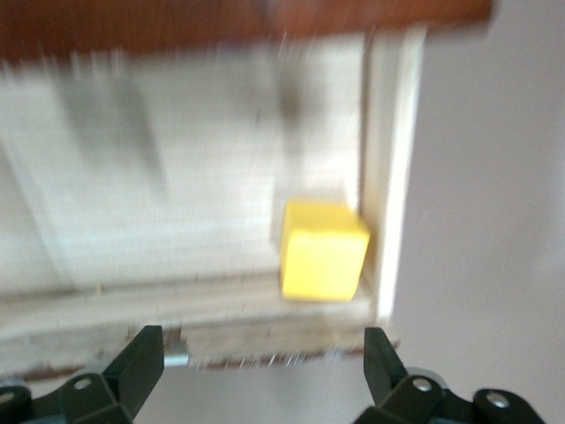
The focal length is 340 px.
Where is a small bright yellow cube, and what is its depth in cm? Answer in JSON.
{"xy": [324, 243], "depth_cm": 23.6}
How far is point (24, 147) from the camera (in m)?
0.249
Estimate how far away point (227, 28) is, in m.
0.122
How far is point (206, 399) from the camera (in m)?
0.469
